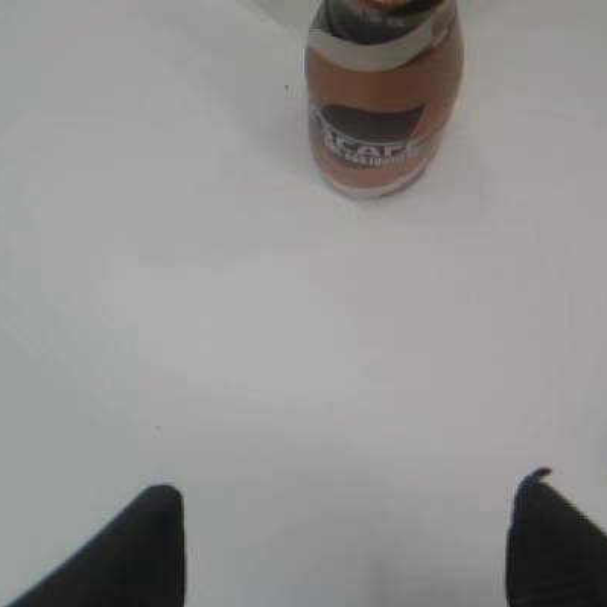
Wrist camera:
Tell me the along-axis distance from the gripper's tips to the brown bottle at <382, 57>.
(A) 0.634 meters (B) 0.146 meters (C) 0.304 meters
(B) 0.146 meters

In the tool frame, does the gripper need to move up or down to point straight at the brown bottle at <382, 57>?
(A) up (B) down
(A) up

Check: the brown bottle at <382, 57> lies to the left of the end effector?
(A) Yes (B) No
(B) No

